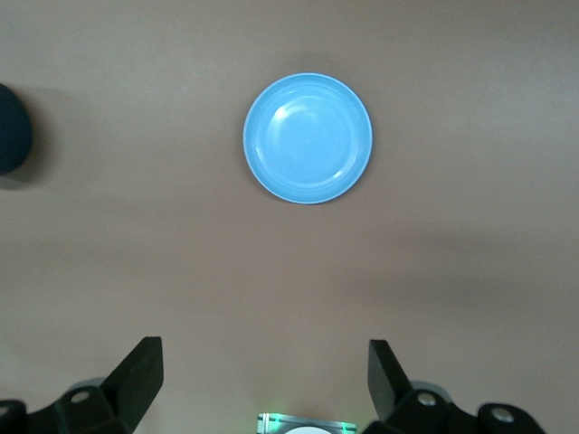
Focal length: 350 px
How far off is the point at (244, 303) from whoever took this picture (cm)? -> 64.2
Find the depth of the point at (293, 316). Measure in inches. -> 25.3
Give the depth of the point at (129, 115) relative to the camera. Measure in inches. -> 22.7
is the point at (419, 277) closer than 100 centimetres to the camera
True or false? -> true
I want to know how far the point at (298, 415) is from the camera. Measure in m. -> 0.688
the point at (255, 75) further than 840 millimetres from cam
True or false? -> false
